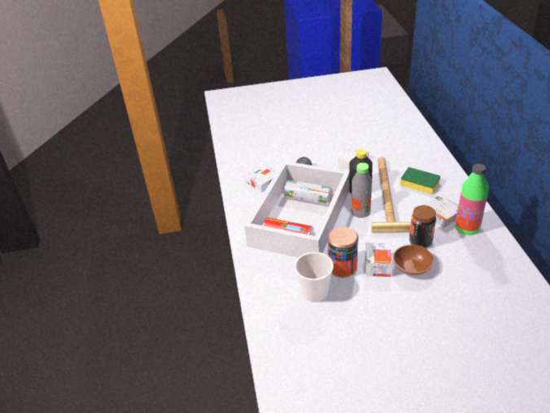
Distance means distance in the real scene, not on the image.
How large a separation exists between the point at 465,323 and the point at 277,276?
460 mm

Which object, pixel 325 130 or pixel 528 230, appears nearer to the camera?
pixel 528 230

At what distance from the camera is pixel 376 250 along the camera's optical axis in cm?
140.9

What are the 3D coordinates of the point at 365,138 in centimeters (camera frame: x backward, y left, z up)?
(-189.1, -30.2, 22.8)

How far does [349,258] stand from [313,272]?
9.4cm

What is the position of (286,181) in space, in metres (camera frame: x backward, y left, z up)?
(-1.703, -0.033, 0.075)

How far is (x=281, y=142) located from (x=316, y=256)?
0.643 meters

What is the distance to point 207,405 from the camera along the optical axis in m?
2.189

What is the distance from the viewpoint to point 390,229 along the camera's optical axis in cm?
151.3

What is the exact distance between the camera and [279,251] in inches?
58.50

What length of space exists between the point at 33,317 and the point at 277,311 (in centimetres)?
167.5

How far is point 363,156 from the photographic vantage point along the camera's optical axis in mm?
1583

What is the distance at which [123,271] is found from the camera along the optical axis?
9.116ft

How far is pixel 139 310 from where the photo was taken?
8.473 ft

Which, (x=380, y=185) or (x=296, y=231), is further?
(x=380, y=185)

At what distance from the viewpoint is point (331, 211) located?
1499 mm

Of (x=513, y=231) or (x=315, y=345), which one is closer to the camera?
(x=315, y=345)

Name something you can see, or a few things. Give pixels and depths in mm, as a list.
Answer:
- jar [422, 226]: 1418 mm
- box [378, 259]: 1384 mm
- sponge [420, 180]: 1649 mm
- bottle [472, 201]: 1428 mm
